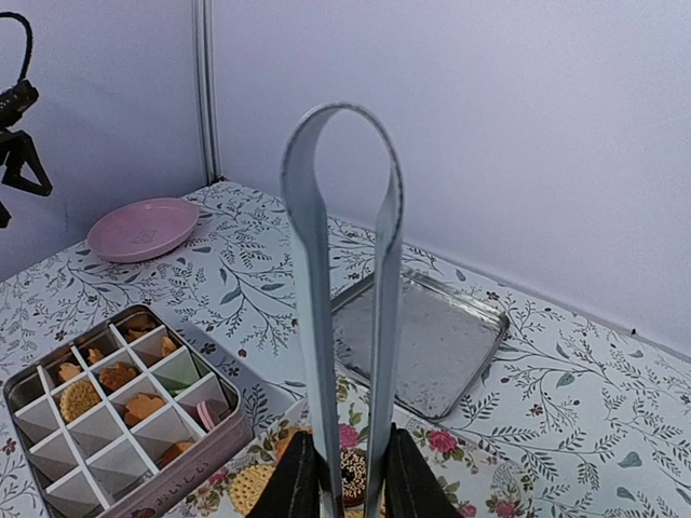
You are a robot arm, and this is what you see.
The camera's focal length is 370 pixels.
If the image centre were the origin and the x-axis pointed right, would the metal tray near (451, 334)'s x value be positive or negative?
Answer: positive
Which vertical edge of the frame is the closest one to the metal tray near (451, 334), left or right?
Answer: right
